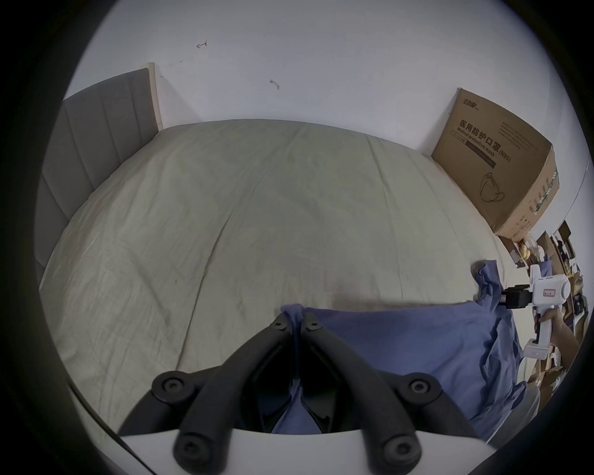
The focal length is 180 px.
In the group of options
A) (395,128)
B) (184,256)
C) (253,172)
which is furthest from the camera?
(395,128)

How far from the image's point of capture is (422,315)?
0.187 meters

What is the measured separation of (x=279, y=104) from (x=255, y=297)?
0.794 meters

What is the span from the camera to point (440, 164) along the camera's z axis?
2.340ft

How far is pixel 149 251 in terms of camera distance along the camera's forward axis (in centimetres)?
20.8

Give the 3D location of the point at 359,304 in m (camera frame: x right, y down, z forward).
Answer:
(0.079, 0.085, 0.205)

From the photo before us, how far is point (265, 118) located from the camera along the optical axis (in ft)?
2.247

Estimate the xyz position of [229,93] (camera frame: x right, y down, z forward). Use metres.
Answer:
(-0.303, -0.642, 0.562)

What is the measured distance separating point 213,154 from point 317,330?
0.484m

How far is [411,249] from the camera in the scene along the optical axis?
0.904 ft

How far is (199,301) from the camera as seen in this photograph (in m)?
0.181

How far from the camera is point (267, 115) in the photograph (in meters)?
0.665

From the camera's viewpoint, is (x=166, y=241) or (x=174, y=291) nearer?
(x=174, y=291)

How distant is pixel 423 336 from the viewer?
16.8cm

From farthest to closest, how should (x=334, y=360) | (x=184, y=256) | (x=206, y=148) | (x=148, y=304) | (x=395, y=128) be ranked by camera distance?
(x=395, y=128)
(x=206, y=148)
(x=184, y=256)
(x=148, y=304)
(x=334, y=360)

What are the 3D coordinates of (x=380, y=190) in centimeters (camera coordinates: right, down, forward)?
(19.7, -11.3, 37.9)

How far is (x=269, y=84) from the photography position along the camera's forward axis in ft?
1.812

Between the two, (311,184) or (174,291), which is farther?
(311,184)

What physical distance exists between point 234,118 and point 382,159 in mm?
678

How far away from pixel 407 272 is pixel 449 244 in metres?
0.186

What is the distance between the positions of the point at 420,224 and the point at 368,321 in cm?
26.9

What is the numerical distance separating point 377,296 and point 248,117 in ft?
2.796

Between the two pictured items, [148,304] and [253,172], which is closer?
[148,304]
